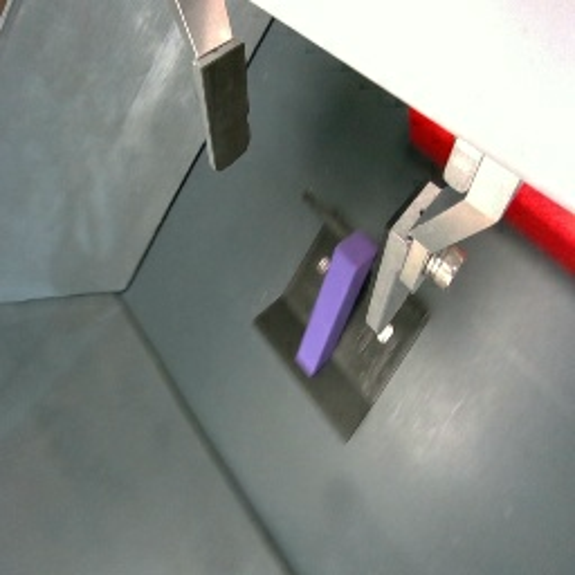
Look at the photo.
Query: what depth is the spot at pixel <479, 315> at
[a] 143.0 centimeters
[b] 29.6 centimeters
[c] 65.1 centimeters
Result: [b] 29.6 centimeters
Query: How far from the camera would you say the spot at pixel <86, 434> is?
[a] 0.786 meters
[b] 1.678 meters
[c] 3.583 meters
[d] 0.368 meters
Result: [d] 0.368 meters
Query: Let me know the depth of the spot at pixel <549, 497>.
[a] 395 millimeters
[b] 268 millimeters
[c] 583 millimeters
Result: [b] 268 millimeters
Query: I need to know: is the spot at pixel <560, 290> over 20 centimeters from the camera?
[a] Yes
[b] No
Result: [a] Yes
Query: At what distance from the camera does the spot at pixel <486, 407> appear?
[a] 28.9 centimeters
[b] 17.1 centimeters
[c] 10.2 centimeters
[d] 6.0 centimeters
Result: [a] 28.9 centimeters
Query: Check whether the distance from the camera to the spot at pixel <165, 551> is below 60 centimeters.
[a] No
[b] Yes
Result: [b] Yes
